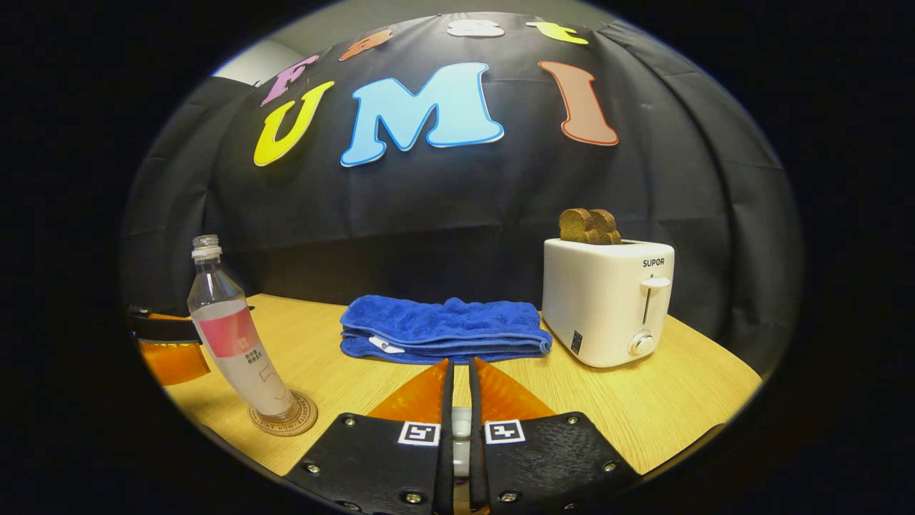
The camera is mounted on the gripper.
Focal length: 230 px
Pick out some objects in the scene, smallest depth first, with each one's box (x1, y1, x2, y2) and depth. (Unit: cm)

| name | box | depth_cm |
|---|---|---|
| white toaster | [542, 239, 674, 368] | 19.4 |
| brown bread slice | [589, 209, 621, 245] | 26.7 |
| brown bread slice | [559, 208, 600, 244] | 29.0 |
| blue towel | [340, 295, 552, 364] | 31.6 |
| colourful letter cutout | [340, 62, 504, 167] | 37.3 |

